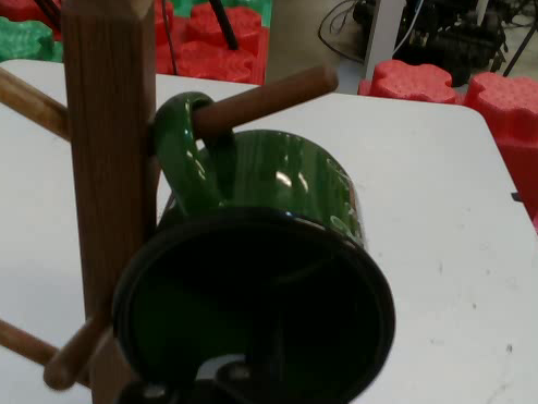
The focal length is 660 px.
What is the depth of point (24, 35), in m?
1.020
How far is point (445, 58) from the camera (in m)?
2.127
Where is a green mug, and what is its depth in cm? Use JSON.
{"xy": [255, 267], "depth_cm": 28.8}
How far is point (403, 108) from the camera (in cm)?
83.4
